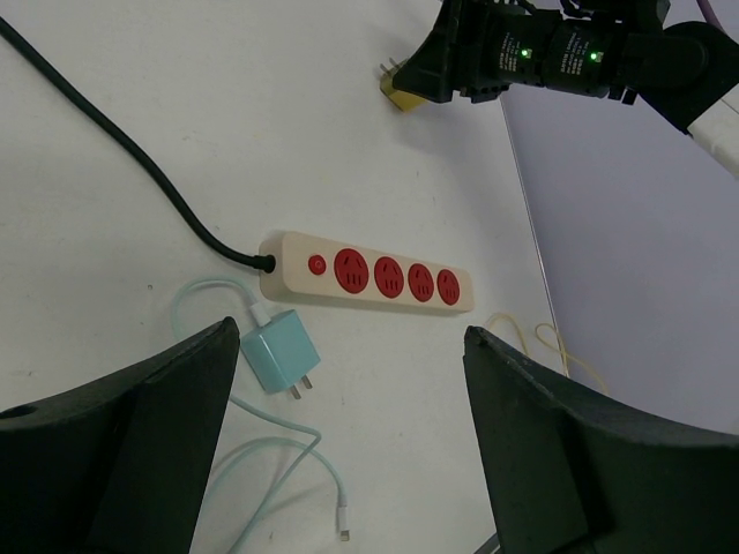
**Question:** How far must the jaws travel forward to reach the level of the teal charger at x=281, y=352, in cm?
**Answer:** 7 cm.

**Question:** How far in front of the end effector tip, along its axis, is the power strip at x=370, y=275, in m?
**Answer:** 0.16 m.

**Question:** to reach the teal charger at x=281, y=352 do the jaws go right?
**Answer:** Nope.

